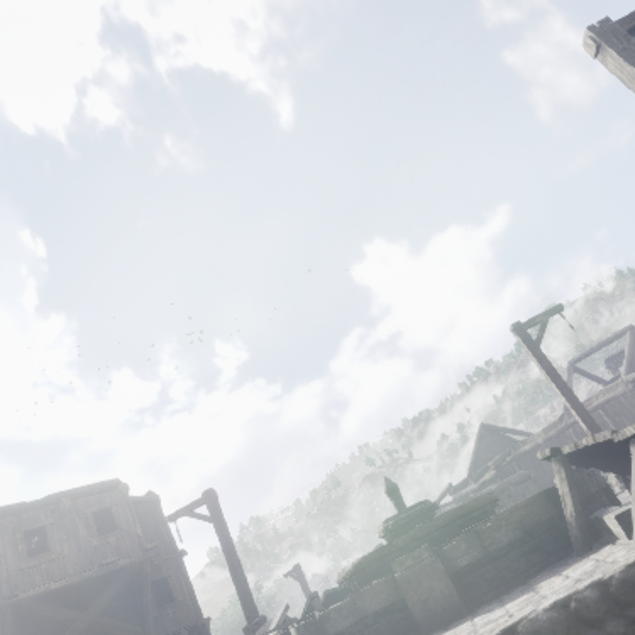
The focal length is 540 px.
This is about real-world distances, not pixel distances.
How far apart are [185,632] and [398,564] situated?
1840 centimetres

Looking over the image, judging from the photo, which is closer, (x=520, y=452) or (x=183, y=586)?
(x=183, y=586)

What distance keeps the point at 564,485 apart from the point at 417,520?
3290mm

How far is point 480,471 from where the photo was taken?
37.8 metres

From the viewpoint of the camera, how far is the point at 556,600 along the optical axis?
3.78 metres

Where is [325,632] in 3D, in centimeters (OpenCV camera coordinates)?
(9, 392, 689)

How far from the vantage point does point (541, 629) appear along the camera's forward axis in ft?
12.2

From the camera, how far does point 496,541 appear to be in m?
6.68

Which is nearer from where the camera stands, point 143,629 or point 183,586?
point 143,629

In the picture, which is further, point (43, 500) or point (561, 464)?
point (43, 500)

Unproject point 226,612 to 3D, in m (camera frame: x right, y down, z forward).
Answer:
(-12.59, 39.99, 74.49)

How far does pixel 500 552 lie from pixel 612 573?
3.20m

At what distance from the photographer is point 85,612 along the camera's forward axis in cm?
1868

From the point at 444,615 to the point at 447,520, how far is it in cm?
197

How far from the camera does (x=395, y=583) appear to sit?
669 centimetres

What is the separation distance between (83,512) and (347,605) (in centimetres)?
1614

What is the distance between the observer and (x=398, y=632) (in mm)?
6564

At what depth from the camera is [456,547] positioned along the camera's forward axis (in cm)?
663

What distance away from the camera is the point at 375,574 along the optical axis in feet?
27.8

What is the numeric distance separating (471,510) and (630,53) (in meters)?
6.45

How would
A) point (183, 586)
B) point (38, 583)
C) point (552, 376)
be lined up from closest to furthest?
point (552, 376) → point (38, 583) → point (183, 586)

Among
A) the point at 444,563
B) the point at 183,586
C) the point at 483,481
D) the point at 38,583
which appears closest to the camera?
the point at 444,563

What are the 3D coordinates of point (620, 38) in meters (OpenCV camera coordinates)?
(3.49, -3.23, 6.30)
